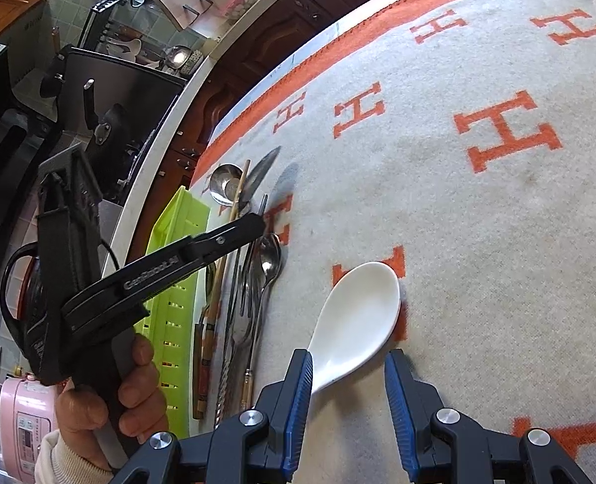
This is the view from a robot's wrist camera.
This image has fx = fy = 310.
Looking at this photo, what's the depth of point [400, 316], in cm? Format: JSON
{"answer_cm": 12.5}
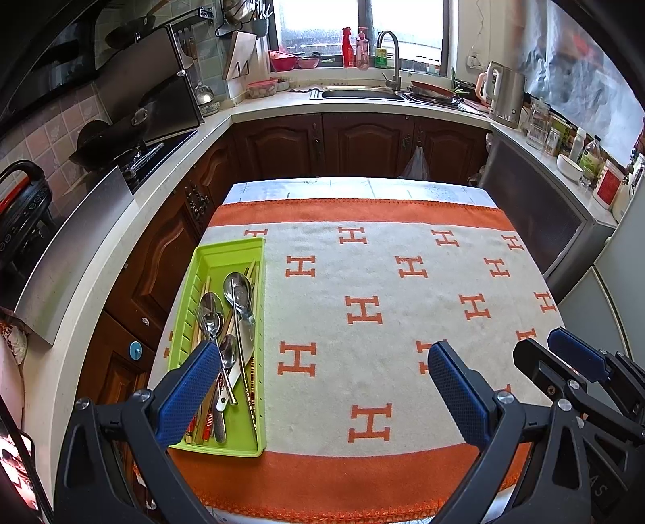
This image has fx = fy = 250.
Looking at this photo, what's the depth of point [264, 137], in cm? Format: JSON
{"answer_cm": 86.1}
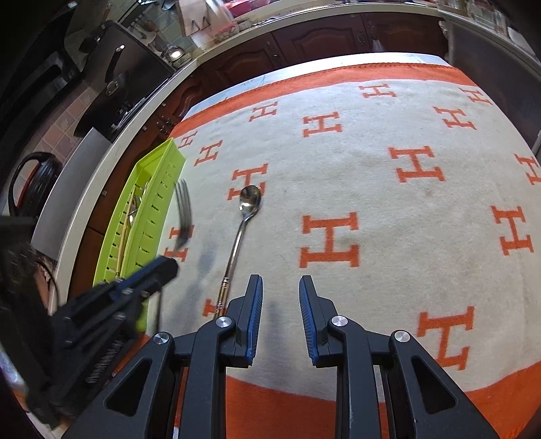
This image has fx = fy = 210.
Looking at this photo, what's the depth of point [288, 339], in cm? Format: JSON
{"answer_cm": 13.6}
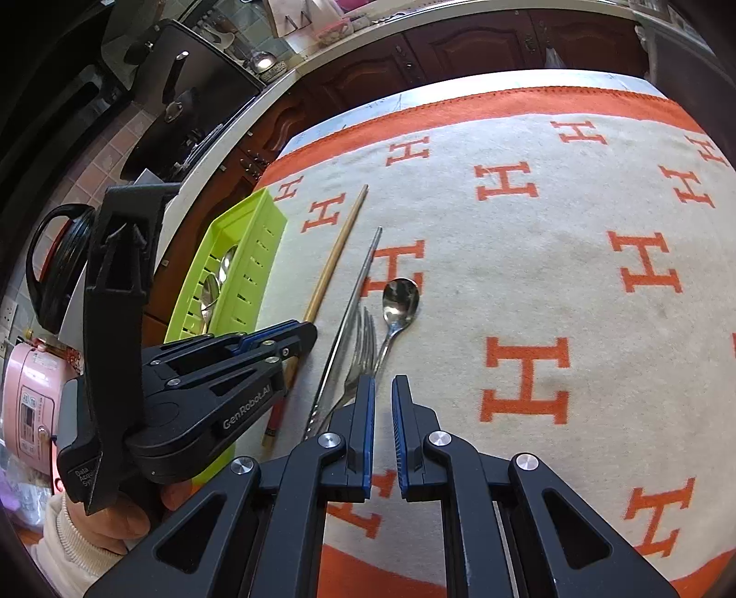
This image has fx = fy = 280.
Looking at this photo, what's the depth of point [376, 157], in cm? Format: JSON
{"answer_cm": 27.5}
